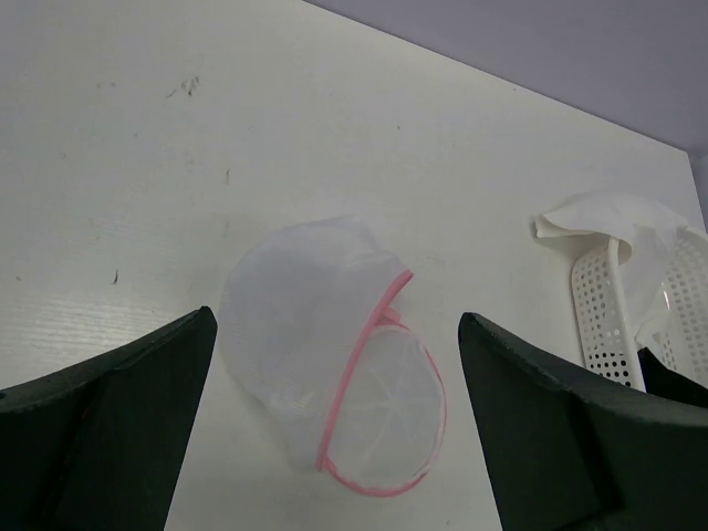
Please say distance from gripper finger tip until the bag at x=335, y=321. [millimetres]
290 millimetres.
